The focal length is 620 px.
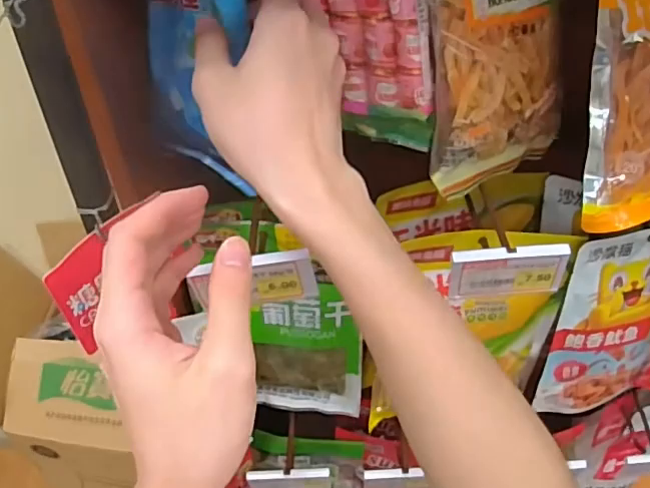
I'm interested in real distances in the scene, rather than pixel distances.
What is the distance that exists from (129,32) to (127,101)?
0.058m

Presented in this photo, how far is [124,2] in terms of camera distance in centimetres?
43.7

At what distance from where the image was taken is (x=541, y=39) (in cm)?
39.2

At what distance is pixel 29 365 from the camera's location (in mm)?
624

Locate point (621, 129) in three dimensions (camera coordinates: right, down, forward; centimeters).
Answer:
(21.3, -8.5, 39.4)

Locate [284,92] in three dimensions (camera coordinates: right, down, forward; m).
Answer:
(-0.018, -0.077, 0.307)

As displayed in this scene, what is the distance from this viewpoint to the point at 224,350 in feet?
0.851

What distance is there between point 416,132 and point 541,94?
9.9 cm

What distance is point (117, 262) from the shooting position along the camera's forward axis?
0.269 metres

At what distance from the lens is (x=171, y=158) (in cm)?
50.6

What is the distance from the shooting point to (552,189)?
0.518 meters

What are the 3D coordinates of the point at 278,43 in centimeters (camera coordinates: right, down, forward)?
(-2.1, -10.6, 31.2)

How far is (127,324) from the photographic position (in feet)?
0.844

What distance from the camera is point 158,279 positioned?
0.329 m

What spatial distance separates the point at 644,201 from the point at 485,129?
143 mm
